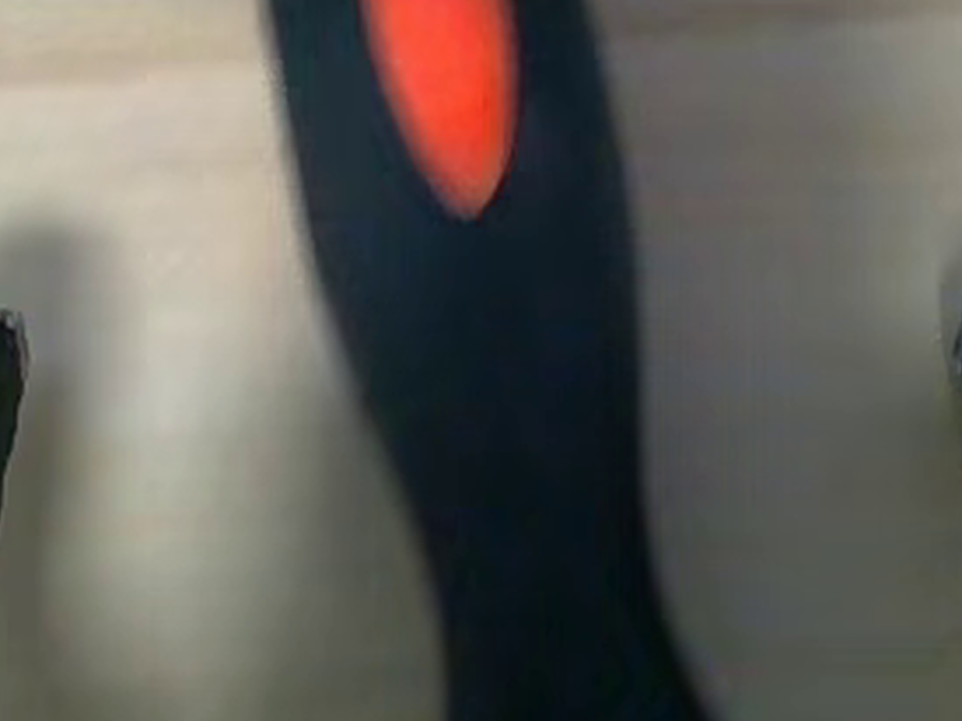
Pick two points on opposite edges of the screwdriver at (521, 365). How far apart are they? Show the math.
True size ~ 2.0 cm
Edge pixels: (362, 399), (635, 341)
Apparent size = sqrt((635 - 362)**2 + (399 - 341)**2) = 279 px
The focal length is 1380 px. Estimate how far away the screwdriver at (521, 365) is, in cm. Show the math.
Distance from the camera = focal length * true size / apparent size = 1380 * 2.0 / 279 = 9.9 cm
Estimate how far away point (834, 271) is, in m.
0.112
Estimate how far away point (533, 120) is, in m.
0.099
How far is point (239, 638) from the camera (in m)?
0.104
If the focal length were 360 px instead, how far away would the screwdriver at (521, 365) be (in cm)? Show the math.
Distance from the camera = focal length * true size / apparent size = 360 * 2.0 / 279 = 2.6 cm
